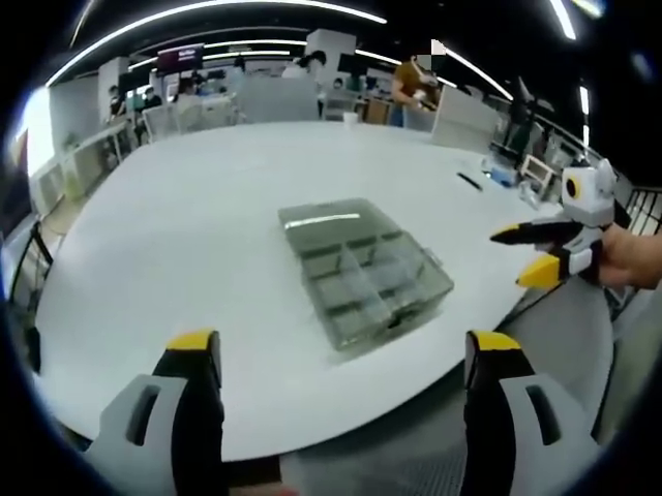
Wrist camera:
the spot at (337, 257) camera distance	0.29 m.
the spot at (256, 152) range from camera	0.62 m.
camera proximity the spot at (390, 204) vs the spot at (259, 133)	The spot at (390, 204).
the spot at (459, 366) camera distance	0.21 m.
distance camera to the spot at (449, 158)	0.90 m.
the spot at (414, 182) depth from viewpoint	0.58 m.
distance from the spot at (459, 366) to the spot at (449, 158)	0.95 m.
